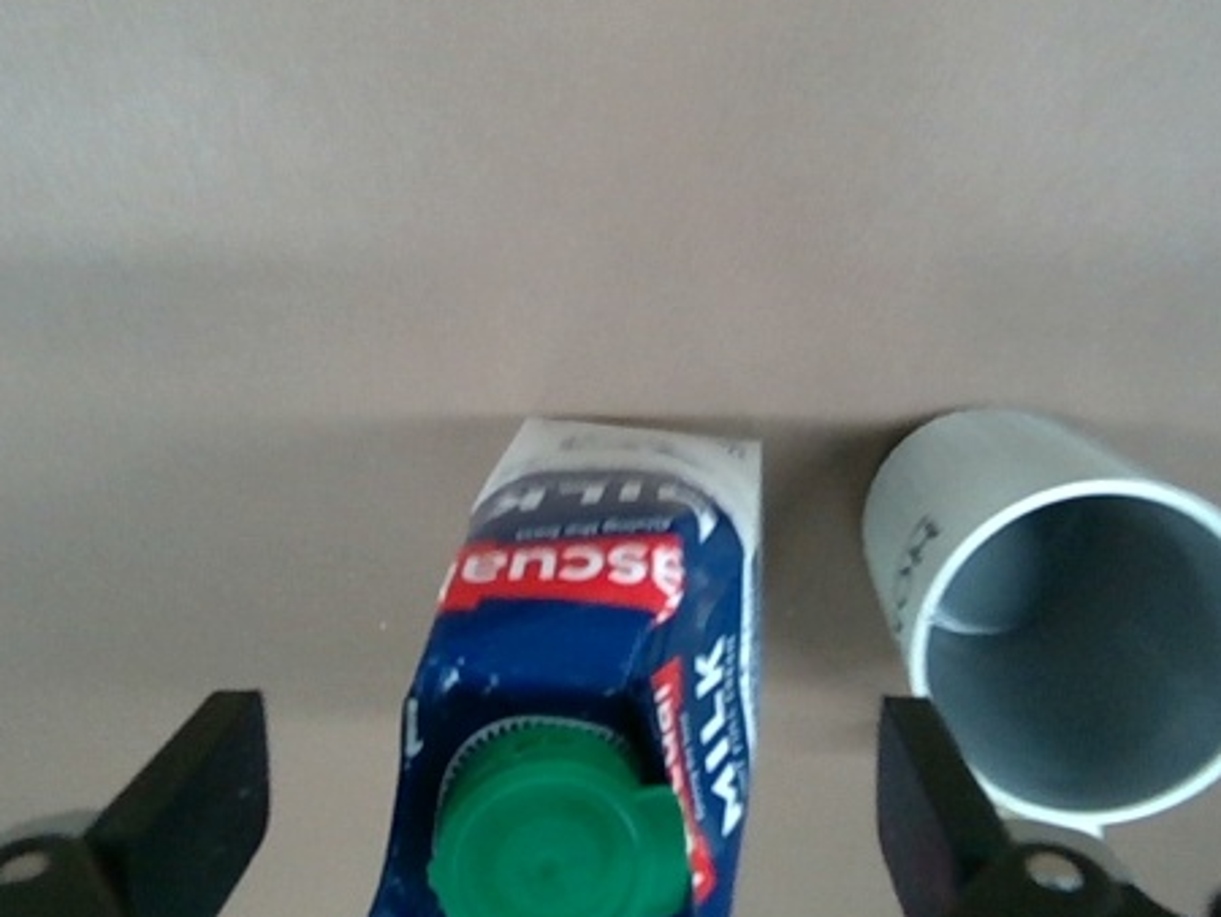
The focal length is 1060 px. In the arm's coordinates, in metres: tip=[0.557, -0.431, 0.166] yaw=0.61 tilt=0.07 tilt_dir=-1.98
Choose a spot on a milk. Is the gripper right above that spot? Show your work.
Milk: pixel (590, 761)
Where the gripper would land: (572, 759)
Offset right in the image ~ 0.005 m
Offset up in the image ~ 0.007 m
Image right, in the arm's axes = (cos(yaw), sin(yaw)) = (cos(0.61), sin(0.61)) = (0.820, 0.573)
Image up, in the arm's axes = (-sin(yaw), cos(yaw)) = (-0.573, 0.820)
Move = offset right * image right + offset up * image up = 0.005 * (0.820, 0.573) + 0.007 * (-0.573, 0.820) = (0.000, 0.009) m
Goal = tip + move = (0.557, -0.431) + (0.000, 0.009) = (0.557, -0.422) m
Length of the move = sqrt(0.000**2 + 0.009**2) = 0.009 m
Lined up (within 0.02 m)? 0.009 < 0.02, so yes
